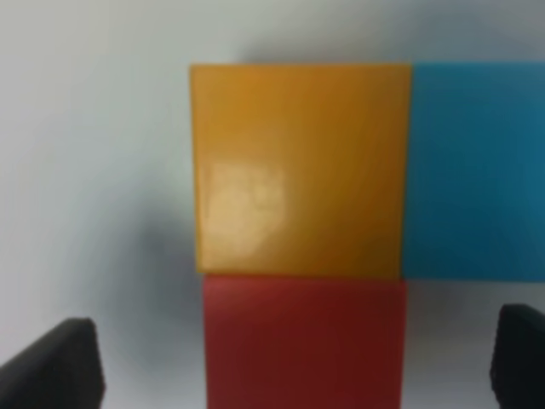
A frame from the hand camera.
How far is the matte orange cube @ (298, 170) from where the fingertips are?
1.6 inches

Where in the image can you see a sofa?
can't see any sofa

